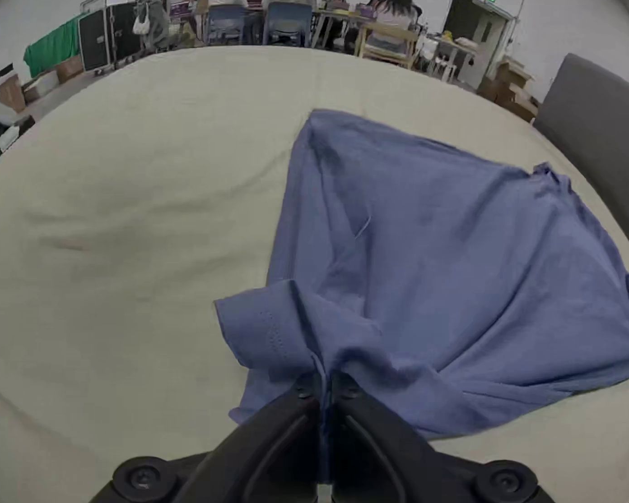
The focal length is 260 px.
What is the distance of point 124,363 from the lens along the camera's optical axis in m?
0.129

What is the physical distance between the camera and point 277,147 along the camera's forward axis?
0.303 m

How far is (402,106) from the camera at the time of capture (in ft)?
1.616

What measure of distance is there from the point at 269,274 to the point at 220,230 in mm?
62

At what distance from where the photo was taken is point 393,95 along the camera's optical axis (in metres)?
0.541

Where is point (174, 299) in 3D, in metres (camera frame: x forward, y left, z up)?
(0.164, 0.100, -0.033)

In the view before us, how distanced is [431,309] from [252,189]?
0.196 metres

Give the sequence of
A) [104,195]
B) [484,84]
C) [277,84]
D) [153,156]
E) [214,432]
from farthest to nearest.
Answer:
[484,84]
[277,84]
[153,156]
[104,195]
[214,432]

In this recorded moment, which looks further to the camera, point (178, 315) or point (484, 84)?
point (484, 84)

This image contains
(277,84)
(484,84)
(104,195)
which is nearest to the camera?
(104,195)

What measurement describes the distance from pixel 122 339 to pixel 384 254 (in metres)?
0.209

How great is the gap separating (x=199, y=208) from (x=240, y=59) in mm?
751

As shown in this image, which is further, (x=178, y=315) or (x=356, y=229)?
(x=356, y=229)

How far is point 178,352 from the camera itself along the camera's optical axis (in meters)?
0.142

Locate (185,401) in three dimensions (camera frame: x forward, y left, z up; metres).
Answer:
(0.123, 0.078, -0.088)

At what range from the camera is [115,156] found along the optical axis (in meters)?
0.272

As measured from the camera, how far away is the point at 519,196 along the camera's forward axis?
29.0 centimetres

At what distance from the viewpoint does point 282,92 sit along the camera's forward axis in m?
0.446

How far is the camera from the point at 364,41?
202.1cm

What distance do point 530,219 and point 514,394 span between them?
0.770ft

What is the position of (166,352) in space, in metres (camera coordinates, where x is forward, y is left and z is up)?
(0.140, 0.096, -0.063)

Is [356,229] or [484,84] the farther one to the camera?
[484,84]

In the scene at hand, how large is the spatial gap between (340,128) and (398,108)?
0.776 ft
